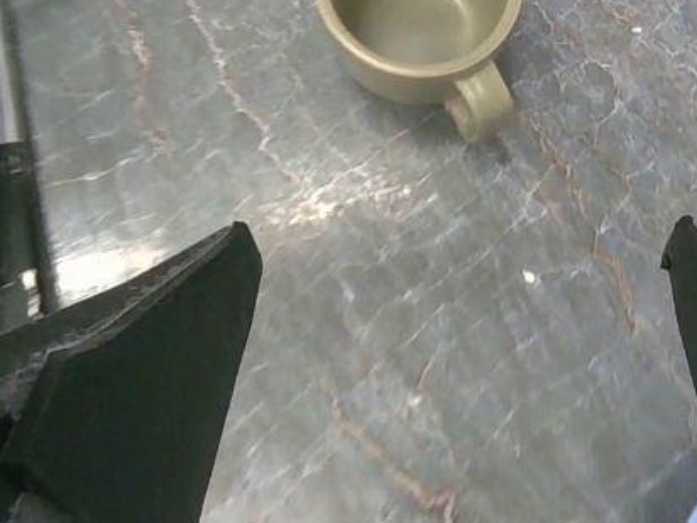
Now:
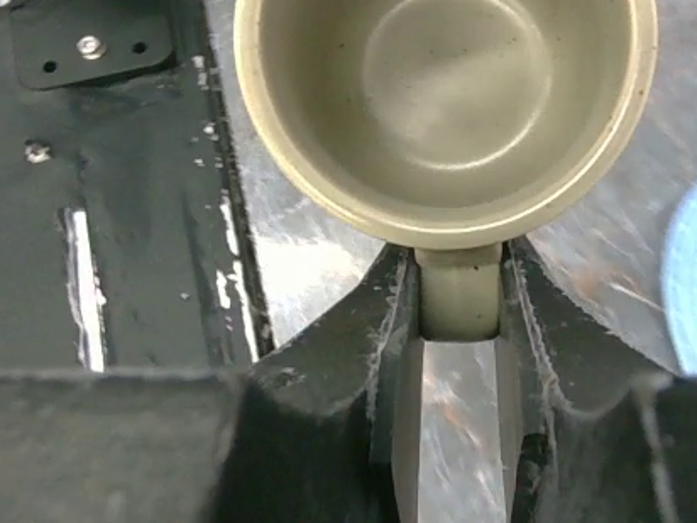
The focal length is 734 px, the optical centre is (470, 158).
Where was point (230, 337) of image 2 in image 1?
out of view
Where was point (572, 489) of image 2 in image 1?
on the gripper
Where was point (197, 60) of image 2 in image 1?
[27, 277]
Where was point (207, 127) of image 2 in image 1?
hidden
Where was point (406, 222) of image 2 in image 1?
moved
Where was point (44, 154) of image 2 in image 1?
out of view
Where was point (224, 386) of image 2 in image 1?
on the gripper
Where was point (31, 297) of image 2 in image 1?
out of view
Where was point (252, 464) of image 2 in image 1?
on the gripper
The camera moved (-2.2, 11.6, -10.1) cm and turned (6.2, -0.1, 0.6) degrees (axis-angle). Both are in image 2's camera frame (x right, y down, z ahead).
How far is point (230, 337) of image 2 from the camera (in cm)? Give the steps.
In image 1: out of view, so can't triangulate
Estimated depth ≈ 30.5 cm
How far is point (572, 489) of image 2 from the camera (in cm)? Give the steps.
In image 1: it moves with the camera, so can't triangulate
Estimated depth ≈ 5.3 cm
